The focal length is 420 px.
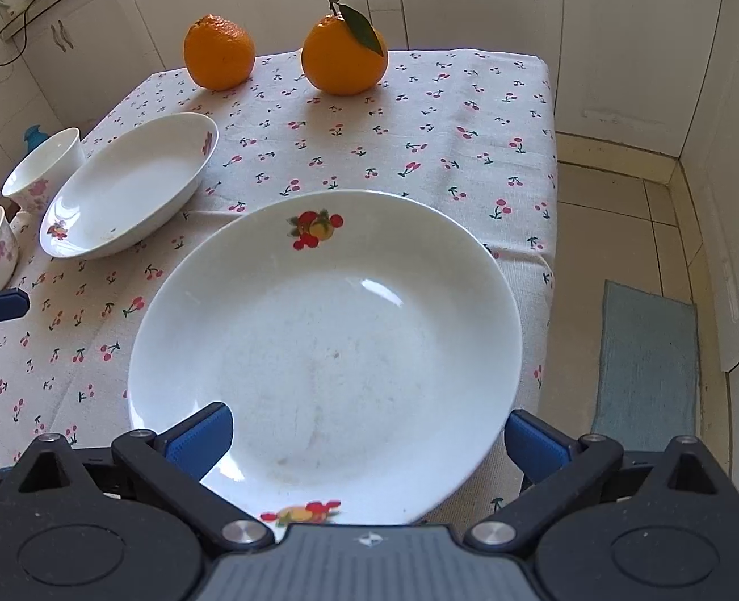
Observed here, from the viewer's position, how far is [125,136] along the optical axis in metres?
0.349

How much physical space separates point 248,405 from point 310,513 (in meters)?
0.071

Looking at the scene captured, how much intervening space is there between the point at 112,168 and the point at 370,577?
42.9cm

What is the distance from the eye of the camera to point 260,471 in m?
0.173

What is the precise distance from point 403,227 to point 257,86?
316 mm

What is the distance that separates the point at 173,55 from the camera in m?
1.100

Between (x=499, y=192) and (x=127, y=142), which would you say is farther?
(x=127, y=142)

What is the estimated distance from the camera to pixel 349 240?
0.232m

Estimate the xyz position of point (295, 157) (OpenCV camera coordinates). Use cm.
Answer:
(-5.8, -11.3, 31.9)

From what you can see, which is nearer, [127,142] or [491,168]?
[491,168]

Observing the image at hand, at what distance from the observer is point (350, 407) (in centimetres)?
18.6

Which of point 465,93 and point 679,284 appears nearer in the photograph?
point 465,93

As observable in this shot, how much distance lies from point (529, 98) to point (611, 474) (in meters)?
0.350

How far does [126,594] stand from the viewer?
38mm

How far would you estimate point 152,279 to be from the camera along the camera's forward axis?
10.51 inches

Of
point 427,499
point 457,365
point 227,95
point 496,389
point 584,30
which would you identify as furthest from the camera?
point 584,30

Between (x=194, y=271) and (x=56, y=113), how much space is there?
2.038 metres

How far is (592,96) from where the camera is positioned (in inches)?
33.85

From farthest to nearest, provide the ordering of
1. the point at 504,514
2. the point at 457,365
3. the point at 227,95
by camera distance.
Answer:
the point at 227,95 → the point at 457,365 → the point at 504,514

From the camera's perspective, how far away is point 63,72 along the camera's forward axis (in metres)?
1.222

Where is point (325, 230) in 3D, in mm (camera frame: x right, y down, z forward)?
(-24, -39, 234)

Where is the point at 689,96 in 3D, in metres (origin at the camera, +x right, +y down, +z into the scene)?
(0.780, -0.505, 0.723)

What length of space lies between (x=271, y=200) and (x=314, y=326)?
0.406 feet
